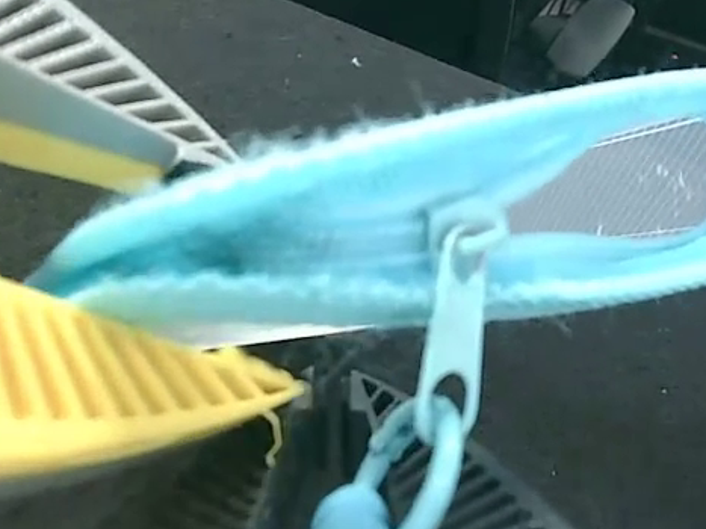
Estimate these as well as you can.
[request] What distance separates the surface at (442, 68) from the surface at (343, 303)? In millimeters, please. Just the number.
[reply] 357
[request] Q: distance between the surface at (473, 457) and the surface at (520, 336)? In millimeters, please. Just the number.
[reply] 178
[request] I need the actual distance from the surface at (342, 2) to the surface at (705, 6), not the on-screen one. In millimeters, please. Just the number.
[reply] 1080
